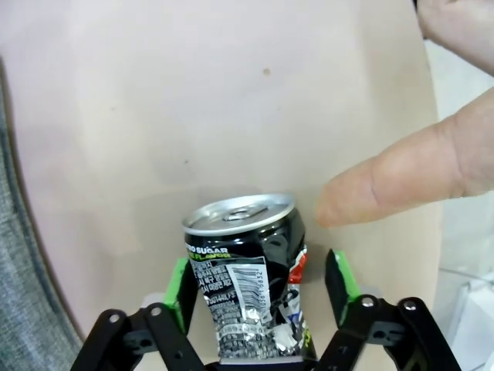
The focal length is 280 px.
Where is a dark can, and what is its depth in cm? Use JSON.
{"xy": [245, 245], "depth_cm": 10.2}
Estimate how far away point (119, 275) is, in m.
0.164
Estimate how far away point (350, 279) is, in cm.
11.0
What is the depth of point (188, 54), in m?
0.135
